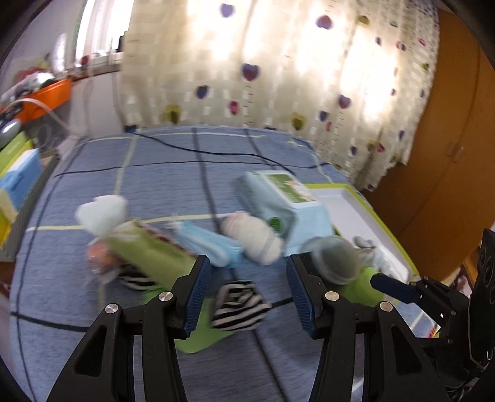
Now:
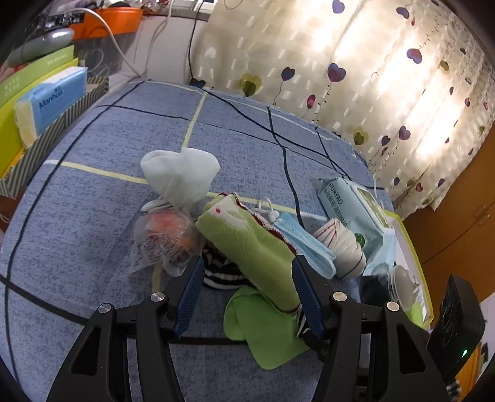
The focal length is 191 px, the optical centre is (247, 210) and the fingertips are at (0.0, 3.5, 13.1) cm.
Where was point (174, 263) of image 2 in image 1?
[104, 275]
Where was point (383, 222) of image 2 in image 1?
[297, 198]
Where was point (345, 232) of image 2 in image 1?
[248, 221]
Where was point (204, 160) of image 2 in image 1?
[110, 202]
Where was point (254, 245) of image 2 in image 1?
[143, 250]
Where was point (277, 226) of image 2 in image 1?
[178, 233]
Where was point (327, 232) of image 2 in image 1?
[227, 226]
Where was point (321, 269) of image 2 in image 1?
[216, 260]
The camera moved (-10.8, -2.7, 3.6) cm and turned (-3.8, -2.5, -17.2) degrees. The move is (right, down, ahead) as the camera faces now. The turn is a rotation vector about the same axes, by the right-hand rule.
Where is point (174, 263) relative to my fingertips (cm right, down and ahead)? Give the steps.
Match in image 1: (104, 275)
Lens distortion: too large to triangulate
Depth by eye ≈ 12.5 cm
Right of the camera ≈ -5.1 cm
Down from the camera ≈ 3.8 cm
Offset = (right, down, depth) - fingertips = (-5.1, 3.8, 12.5) - (0.0, 3.5, 13.1) = (-5.1, 0.3, -0.6) cm
Would closing now pinch that exact spot? no
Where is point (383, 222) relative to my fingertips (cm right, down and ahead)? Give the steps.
Match in image 1: (297, 198)
Lens distortion: too large to triangulate
Depth by eye ≈ 21.9 cm
Right of the camera ≈ 19.2 cm
Down from the camera ≈ 1.7 cm
Offset = (right, down, depth) - fingertips = (19.2, 1.7, 21.9) - (0.0, 3.5, 13.1) = (19.2, -1.8, 8.8) cm
Would closing now pinch that exact spot? no
